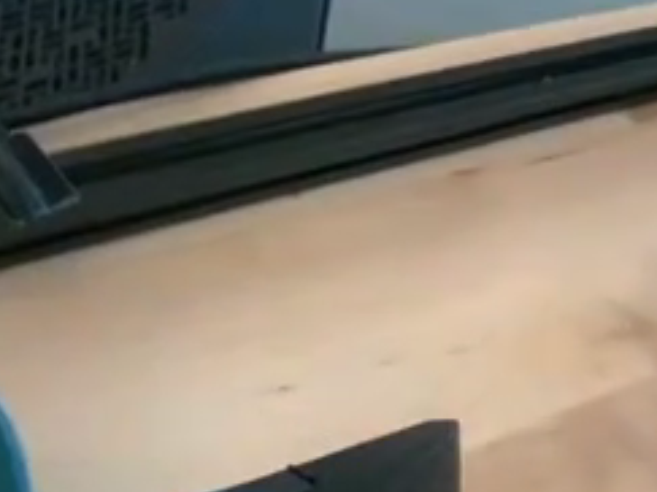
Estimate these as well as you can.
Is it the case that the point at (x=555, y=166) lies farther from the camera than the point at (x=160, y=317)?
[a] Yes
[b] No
a
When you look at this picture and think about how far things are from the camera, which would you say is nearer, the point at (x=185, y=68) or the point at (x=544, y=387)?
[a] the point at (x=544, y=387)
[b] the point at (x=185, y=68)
a
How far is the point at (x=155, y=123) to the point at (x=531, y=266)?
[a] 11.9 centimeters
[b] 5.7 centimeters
a
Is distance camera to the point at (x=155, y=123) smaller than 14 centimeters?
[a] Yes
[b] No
b
